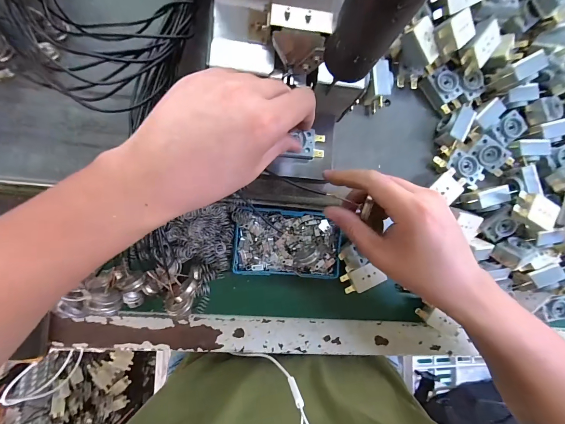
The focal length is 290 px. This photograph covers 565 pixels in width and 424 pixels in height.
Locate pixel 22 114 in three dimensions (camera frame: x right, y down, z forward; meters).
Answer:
(-0.246, -0.093, 0.273)

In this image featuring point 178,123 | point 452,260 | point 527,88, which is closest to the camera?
point 178,123

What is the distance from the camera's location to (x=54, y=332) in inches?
11.49

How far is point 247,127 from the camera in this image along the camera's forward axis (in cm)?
16.8

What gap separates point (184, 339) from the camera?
31.2 centimetres

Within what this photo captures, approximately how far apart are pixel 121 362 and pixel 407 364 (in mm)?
701

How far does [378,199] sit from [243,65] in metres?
0.149

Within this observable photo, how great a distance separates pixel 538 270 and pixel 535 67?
0.693 ft

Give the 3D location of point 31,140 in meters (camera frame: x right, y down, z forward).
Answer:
(-0.238, -0.068, 0.273)

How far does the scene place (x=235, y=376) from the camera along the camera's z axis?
0.324 meters

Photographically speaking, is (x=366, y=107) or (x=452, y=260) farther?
(x=366, y=107)

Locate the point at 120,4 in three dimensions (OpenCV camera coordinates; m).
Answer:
(-0.167, -0.214, 0.296)

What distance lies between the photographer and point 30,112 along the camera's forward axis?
27.4 cm

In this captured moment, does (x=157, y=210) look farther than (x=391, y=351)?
No

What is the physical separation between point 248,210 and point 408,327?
0.772ft

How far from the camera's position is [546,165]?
0.317 metres

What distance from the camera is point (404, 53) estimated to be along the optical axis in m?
0.296

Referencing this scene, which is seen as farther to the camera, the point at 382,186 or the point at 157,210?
the point at 382,186

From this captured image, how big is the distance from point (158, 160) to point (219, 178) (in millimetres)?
36

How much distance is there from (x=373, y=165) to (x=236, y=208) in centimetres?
15.5

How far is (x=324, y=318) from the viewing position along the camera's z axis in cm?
33.4

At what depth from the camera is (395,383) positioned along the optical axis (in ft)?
1.201

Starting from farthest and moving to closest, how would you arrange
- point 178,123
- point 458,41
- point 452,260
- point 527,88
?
point 527,88 → point 458,41 → point 452,260 → point 178,123
